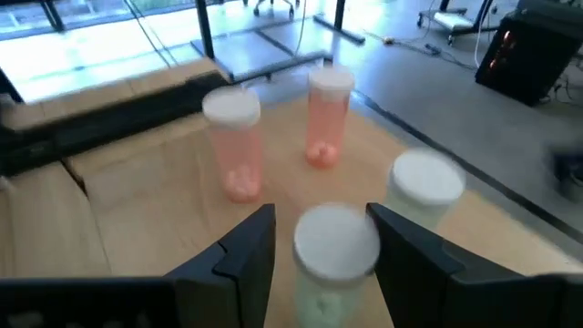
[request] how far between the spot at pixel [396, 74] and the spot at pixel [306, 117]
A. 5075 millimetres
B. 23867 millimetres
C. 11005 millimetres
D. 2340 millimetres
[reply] D. 2340 millimetres
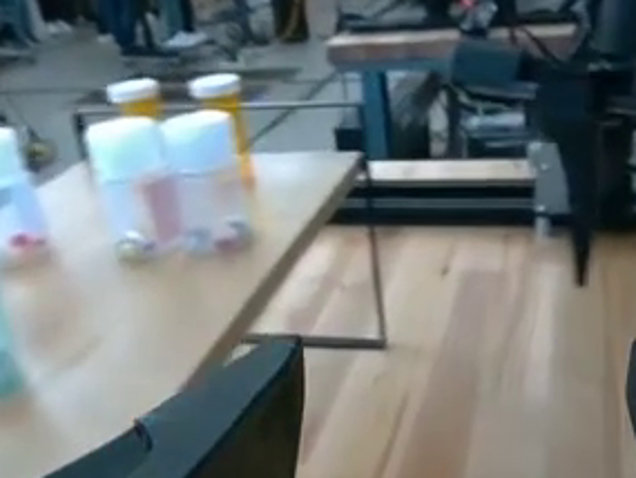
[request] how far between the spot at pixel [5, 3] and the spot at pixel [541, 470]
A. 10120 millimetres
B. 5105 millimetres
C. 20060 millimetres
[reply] B. 5105 millimetres
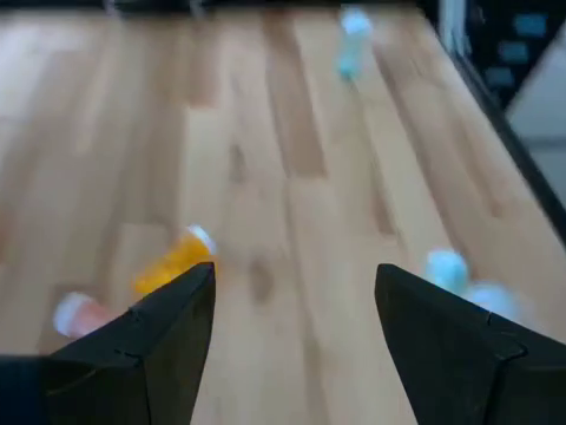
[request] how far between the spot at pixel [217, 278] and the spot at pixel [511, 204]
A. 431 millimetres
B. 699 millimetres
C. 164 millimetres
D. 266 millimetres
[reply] D. 266 millimetres
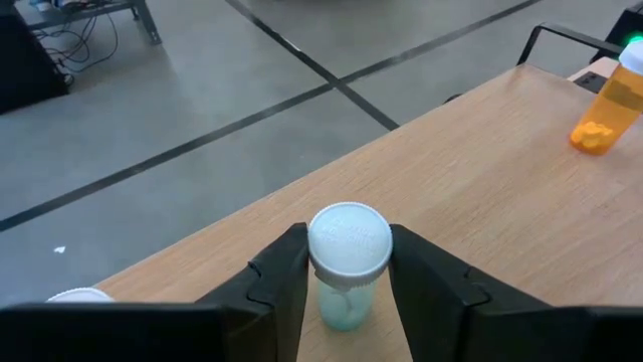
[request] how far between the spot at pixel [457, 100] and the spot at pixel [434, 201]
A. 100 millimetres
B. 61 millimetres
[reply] A. 100 millimetres
